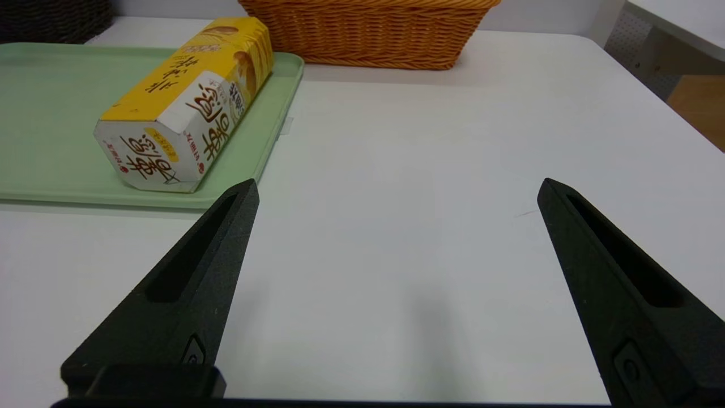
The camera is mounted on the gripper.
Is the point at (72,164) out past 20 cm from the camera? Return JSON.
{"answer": true}
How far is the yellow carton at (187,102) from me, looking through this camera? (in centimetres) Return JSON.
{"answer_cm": 25.2}
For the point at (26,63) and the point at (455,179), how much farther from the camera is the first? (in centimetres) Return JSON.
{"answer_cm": 12.9}
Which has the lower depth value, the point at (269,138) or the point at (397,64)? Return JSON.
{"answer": "point at (269,138)"}
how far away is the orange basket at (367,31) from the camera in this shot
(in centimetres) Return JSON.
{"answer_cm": 40.7}
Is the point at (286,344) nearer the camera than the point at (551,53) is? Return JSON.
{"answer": true}
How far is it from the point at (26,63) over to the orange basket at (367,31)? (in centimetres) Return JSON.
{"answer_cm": 39.8}
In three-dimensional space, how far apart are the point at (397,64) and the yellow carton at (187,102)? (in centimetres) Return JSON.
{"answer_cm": 27.1}
